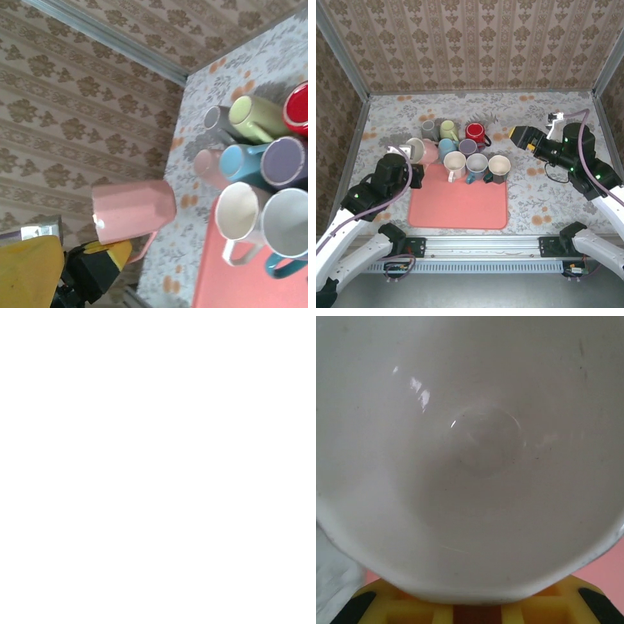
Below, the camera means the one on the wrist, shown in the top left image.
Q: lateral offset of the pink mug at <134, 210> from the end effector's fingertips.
Left: 6.8 centimeters.

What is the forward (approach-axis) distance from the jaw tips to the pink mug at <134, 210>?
About 20.7 centimeters.

